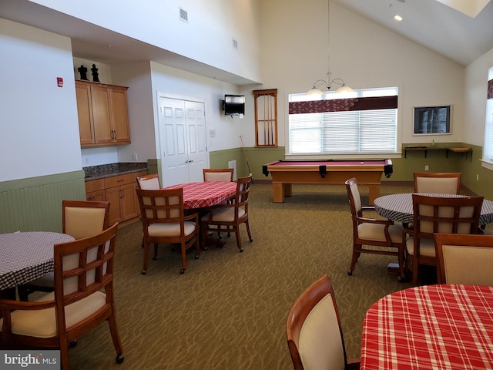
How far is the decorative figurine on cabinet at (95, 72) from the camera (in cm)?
577.3
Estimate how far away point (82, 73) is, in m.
5.551
